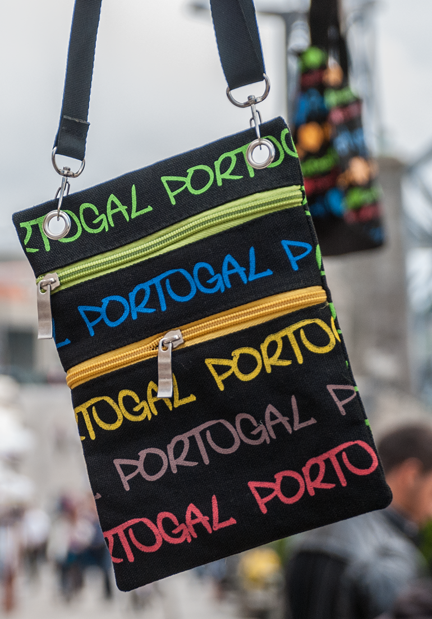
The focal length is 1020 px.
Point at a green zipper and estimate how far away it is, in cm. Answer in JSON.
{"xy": [181, 235], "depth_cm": 63.6}
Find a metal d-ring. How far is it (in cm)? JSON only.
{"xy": [252, 98], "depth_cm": 60.1}
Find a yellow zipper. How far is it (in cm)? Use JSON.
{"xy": [198, 332], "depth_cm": 63.1}
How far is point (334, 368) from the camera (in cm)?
62.1
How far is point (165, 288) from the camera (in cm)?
63.5
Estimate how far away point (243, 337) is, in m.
0.628
